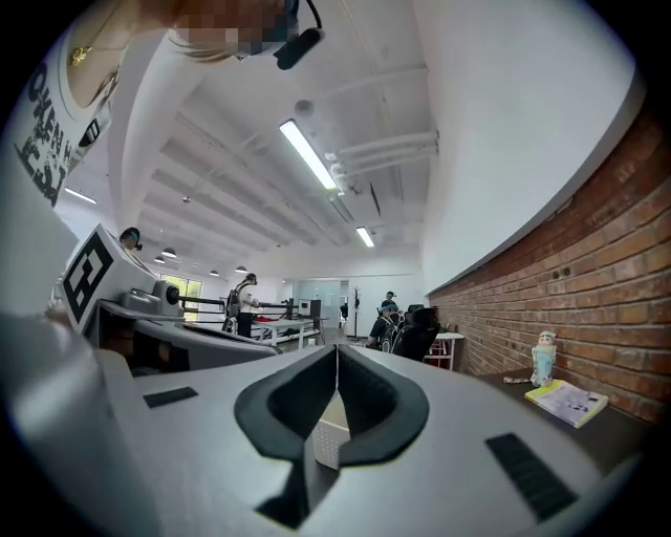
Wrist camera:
Q: What distance separates the point at (310, 211) from the point at (379, 348)? Answer in feet.
A: 11.9 feet.
Q: What's the camera depth reading for the point at (310, 211)? Answer in feet.
A: 13.3 feet.
Q: How far apart, point to point, are the point at (346, 337) and the point at (320, 154)? Answer in feet.
A: 16.6 feet.
Q: Between the point at (416, 259) and the point at (379, 348), which is nearer the lens?
A: The point at (379, 348).
Q: If you measured straight from the point at (362, 267) to the point at (352, 236) with a ruler, what would you get? Answer in feet.
A: 3.8 feet.
